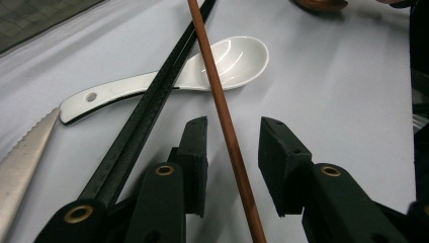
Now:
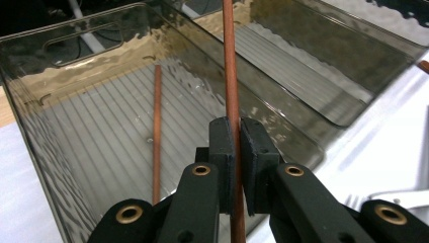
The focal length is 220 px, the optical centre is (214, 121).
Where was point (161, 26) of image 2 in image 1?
out of view
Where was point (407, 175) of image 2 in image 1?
[151, 65]
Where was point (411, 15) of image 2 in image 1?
out of view
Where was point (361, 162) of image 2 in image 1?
[80, 60]
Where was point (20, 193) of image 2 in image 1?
out of view
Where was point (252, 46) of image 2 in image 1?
out of view
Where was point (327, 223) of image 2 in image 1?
on the gripper
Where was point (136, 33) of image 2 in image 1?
out of view
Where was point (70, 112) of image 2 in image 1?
out of view
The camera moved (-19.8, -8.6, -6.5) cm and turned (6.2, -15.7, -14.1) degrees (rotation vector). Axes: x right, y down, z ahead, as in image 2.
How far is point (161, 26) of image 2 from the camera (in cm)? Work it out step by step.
Same point in image 1: out of view, so can't triangulate
Depth ≈ 26.4 cm
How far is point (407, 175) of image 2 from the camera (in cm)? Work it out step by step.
Same point in image 1: (151, 65)
Lens distortion: small
Without the rotation = (151, 65) rotated by (-6.2, 15.7, 14.1) degrees = (225, 85)
Shift in x = 225 − 407 = -182 px
Pixels from centre = 225 − 214 = 11 px
Depth = (focal length × move right − pixels from centre × move ahead) / shift = (220 × (-19.8) − 11 × (-6.5)) / (-182) = (-4356 − (-71.5)) / (-182) = -4284.5 / (-182) = 23.5 cm
